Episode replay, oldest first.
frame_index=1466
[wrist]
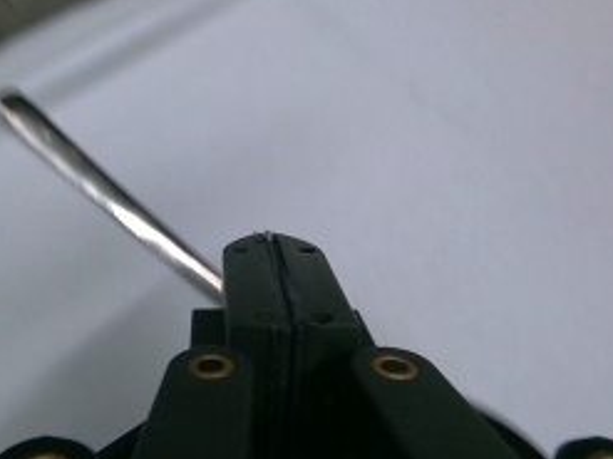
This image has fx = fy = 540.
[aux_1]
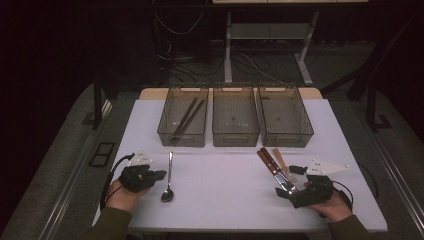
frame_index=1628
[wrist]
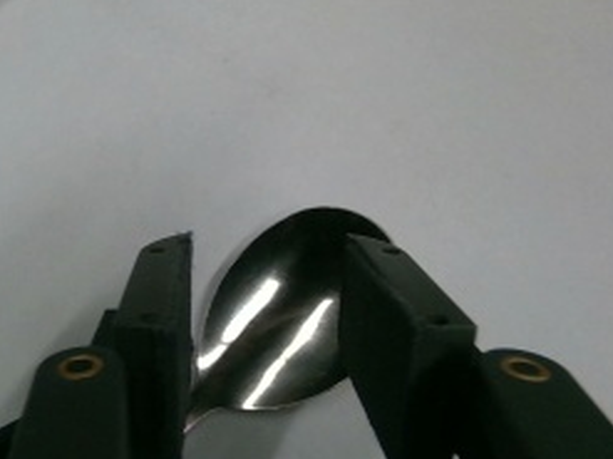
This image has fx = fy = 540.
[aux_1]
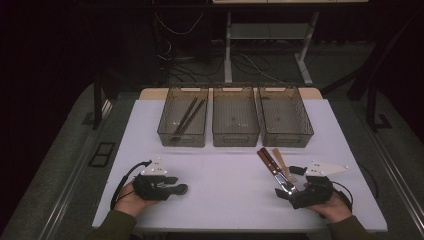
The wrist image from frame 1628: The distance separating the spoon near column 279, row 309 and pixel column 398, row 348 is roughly 4 centimetres.
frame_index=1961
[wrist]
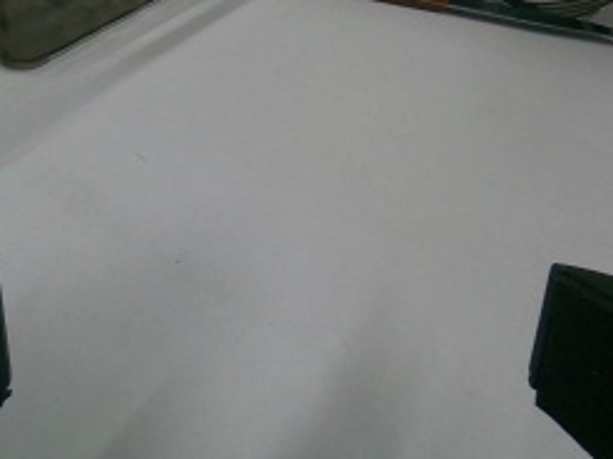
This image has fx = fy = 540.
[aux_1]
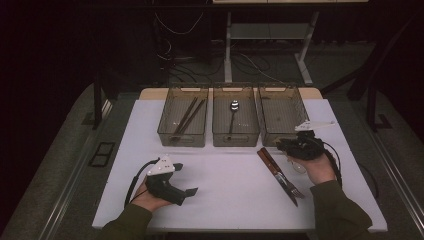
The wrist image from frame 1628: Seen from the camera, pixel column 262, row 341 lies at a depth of 11 centimetres.
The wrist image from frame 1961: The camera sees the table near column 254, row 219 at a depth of 18 centimetres.
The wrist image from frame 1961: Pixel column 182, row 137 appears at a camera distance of 20 centimetres.
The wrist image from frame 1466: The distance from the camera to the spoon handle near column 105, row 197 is 15 centimetres.
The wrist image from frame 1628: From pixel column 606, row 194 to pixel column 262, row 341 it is 12 centimetres.
